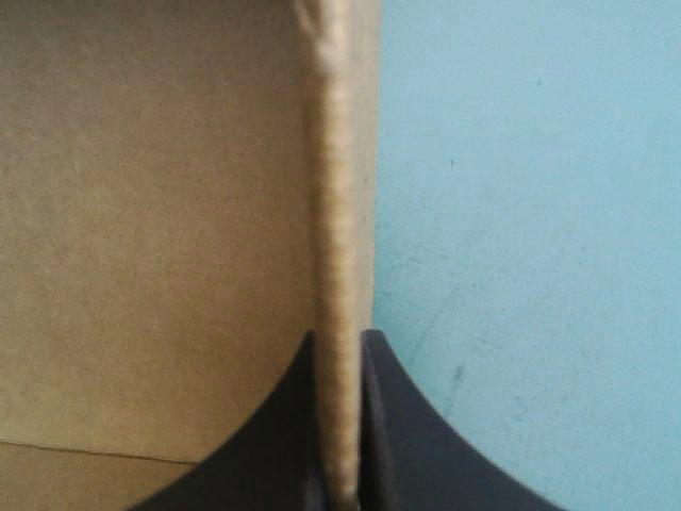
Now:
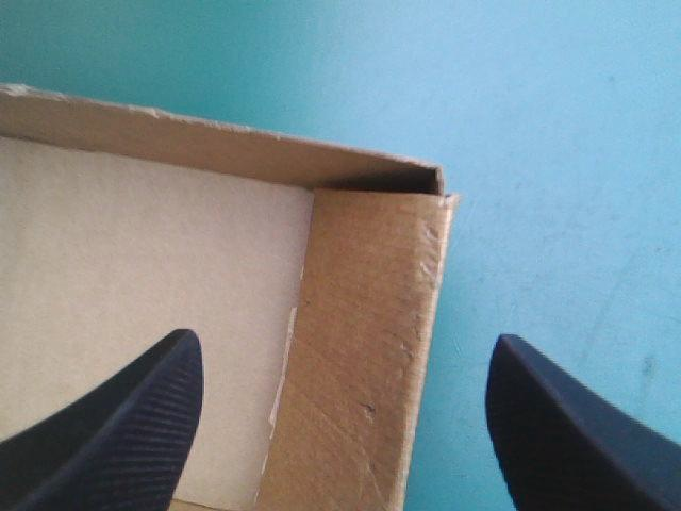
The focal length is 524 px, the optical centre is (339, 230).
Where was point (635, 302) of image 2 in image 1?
[454, 323]
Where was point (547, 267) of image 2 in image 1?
[392, 288]
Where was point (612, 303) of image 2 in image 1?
[437, 321]
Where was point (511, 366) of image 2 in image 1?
on the gripper
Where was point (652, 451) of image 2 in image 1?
on the gripper
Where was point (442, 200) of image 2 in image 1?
moved
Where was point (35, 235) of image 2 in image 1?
out of view
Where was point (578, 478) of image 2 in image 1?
on the gripper
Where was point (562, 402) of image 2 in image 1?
on the gripper
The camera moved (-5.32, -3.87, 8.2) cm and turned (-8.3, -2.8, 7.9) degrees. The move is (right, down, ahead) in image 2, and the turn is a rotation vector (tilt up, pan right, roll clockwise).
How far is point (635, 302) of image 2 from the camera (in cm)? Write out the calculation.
In image 1: (454, 323)
Lens distortion: small
Without the rotation = (454, 323) rotated by (8.3, 2.8, -7.9) degrees = (486, 229)
Disparity in x = 486 − 635 = -149 px
Pixels from centre = 486 − 339 = 147 px
Depth = (focal length × move right − pixels from centre × move ahead) / disparity = (524 × (-5.32) − 147 × 8.2) / (-149) = (-2787.68 − 1205.4) / (-149) = -3993.08 / (-149) = 26.8 cm
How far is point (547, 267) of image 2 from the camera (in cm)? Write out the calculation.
In image 1: (392, 288)
Lens distortion: small
Without the rotation = (392, 288) rotated by (8.3, 2.8, -7.9) degrees = (420, 203)
Disparity in x = 420 − 547 = -127 px
Pixels from centre = 420 − 339 = 81 px
Depth = (focal length × move right − pixels from centre × move ahead) / disparity = (524 × (-5.32) − 81 × 8.2) / (-127) = (-2787.68 − 664.2) / (-127) = -3451.88 / (-127) = 27.2 cm
